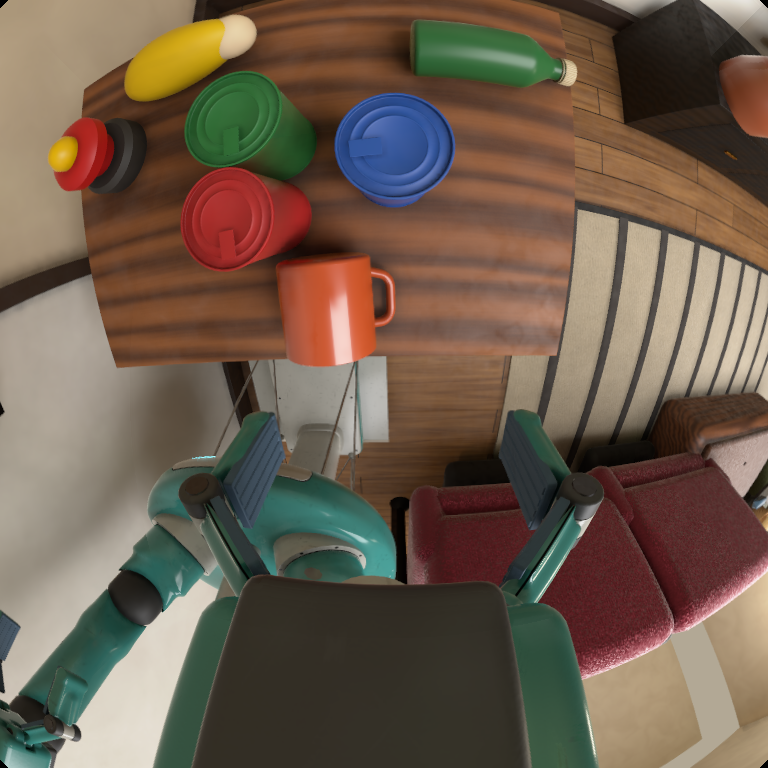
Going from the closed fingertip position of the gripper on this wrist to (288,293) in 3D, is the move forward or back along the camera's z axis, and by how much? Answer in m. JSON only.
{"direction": "forward", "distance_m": 0.150}

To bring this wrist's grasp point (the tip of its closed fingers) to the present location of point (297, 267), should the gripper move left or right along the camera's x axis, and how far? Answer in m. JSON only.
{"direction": "left", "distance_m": 0.080}

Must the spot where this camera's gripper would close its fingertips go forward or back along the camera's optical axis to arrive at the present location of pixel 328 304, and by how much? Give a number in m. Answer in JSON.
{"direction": "forward", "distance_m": 0.148}

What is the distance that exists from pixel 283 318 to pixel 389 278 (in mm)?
127

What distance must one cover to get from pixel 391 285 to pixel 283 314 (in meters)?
0.128

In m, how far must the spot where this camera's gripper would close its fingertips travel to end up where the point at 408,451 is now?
1.388

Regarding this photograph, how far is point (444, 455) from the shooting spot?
1.497 m

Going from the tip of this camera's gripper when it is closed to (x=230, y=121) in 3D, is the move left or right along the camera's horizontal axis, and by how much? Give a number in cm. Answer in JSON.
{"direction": "left", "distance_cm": 12.4}

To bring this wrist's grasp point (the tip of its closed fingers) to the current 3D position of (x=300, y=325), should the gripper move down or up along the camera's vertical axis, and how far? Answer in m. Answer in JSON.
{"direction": "up", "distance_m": 0.076}

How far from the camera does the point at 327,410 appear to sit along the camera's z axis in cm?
112.3

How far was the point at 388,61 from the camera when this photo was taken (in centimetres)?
23.3

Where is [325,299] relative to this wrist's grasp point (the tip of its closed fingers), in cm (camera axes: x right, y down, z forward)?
(-5.5, -9.7, 14.5)

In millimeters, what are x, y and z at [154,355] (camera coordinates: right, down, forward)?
(-355, -44, 413)

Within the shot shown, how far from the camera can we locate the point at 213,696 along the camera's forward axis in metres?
0.018

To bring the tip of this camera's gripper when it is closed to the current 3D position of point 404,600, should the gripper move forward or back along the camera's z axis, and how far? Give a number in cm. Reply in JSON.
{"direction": "back", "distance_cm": 10.5}

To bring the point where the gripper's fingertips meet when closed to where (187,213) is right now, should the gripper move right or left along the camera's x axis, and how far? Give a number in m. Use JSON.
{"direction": "left", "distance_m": 0.168}

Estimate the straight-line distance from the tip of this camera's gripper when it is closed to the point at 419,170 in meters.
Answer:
0.191

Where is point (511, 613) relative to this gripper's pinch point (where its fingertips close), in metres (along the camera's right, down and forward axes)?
(0.020, 0.019, -0.091)

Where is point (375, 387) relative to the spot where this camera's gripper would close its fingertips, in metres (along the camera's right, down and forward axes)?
(-0.033, -0.009, 1.014)

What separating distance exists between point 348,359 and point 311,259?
0.103 metres
